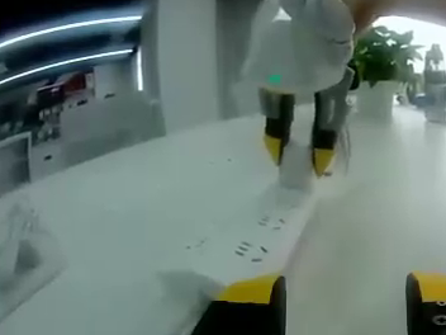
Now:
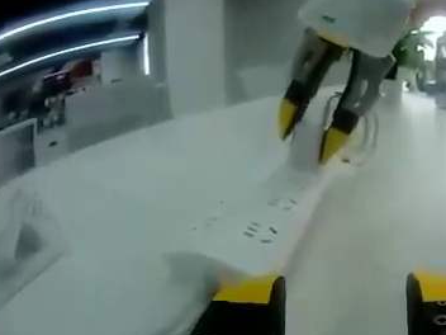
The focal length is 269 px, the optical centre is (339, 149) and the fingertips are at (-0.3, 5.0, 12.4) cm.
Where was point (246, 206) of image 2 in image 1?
[236, 225]
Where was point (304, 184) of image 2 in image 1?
[294, 203]
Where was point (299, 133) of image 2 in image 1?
[287, 152]
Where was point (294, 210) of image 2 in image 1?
[283, 229]
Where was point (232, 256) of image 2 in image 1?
[224, 275]
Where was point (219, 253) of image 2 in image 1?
[212, 271]
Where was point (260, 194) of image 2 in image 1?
[250, 214]
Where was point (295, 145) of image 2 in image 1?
[284, 164]
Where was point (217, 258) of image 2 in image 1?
[210, 276]
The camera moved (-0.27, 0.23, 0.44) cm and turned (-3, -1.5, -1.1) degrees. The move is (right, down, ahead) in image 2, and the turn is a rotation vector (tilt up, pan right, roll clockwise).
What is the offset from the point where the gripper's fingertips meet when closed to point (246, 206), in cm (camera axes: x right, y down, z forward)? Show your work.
In image 1: (236, 225)
Lens distortion: too large to triangulate
Depth by eye ≈ 22.1 cm
Right of the camera ≈ -8.1 cm
Down from the camera ≈ 4.9 cm
From the fingertips = (right, down, depth) − fingertips = (-8.1, 4.9, 22.1) − (-0.3, 5.0, 12.4) = (-7.8, -0.1, 9.7) cm
Would closing now pinch that exact spot? no
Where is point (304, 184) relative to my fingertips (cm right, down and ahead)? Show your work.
In image 1: (294, 203)
Lens distortion: small
With the camera's turn undone = (294, 203) rotated by (3, 1.5, 1.1) degrees = (301, 188)
Parallax in y = 188 − 184 = 4 px, too small to triangulate
Depth by eye ≈ 27.5 cm
Right of the camera = (x − centre x) × depth ÷ focal length = (304 − 339) × 27.5 ÷ 269 = -3.6 cm
Down from the camera = (y − centre y) × depth ÷ focal length = (184 − 149) × 27.5 ÷ 269 = 3.6 cm
From the fingertips = (right, down, depth) − fingertips = (-3.6, 3.6, 27.5) − (-0.3, 5.0, 12.4) = (-3.3, -1.4, 15.1) cm
Would closing now pinch that exact spot? no
